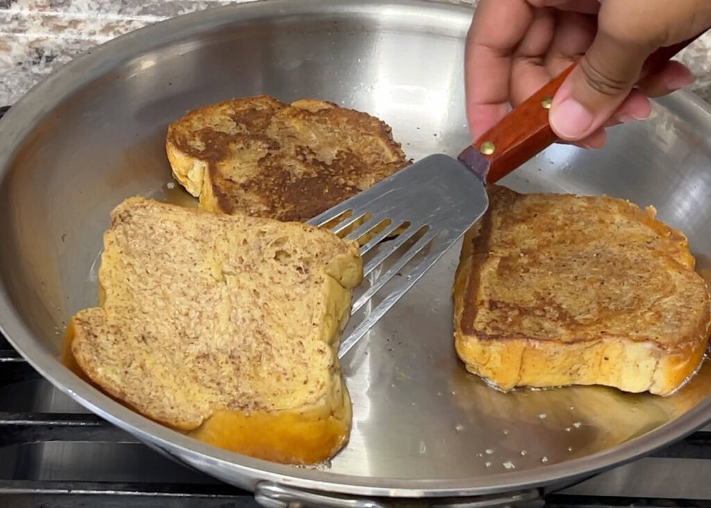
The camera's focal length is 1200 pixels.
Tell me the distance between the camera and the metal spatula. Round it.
21 inches

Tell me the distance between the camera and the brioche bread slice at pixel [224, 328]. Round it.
20 inches

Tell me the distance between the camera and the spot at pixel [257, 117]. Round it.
24 inches

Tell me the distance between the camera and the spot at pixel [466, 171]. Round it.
22 inches

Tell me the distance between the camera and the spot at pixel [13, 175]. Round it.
21 inches

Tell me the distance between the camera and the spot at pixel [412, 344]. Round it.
22 inches

